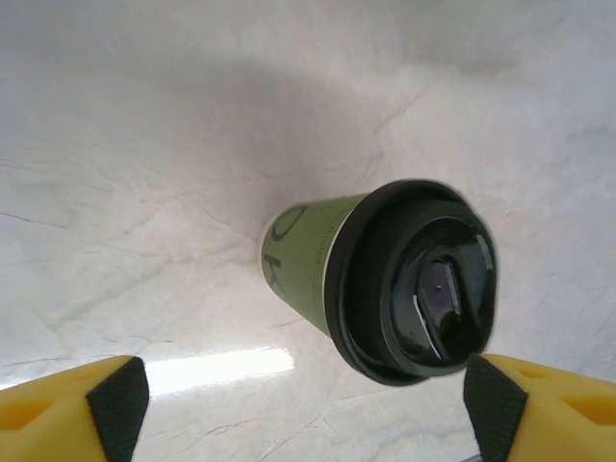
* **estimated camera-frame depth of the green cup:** 5.3 inches
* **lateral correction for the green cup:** Right
